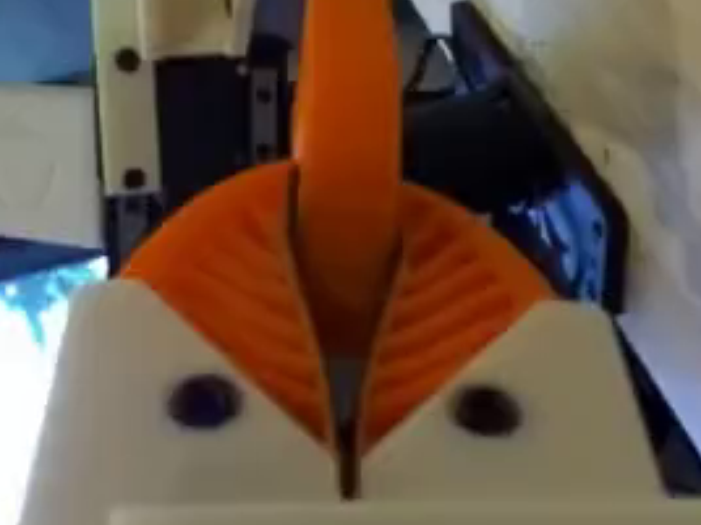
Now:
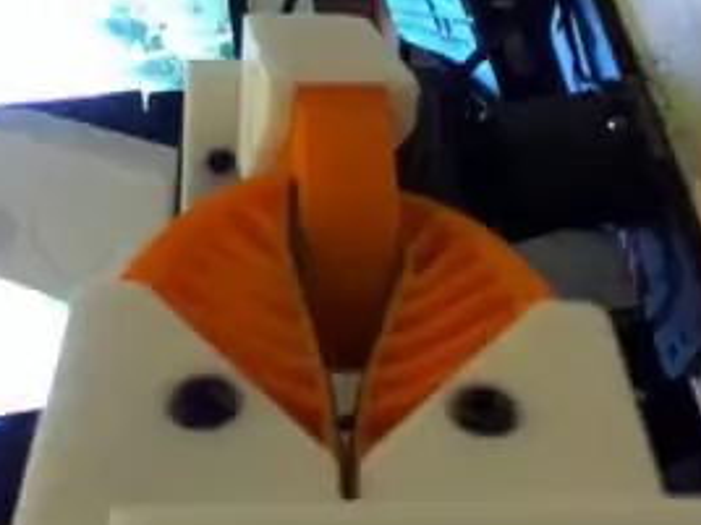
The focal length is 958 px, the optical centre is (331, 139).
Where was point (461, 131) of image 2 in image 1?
hidden
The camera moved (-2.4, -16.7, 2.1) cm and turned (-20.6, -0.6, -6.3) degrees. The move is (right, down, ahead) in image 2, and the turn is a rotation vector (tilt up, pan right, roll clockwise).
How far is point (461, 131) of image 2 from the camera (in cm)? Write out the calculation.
Same point in image 1: hidden, so can't triangulate
Estimated depth ≈ 42.2 cm
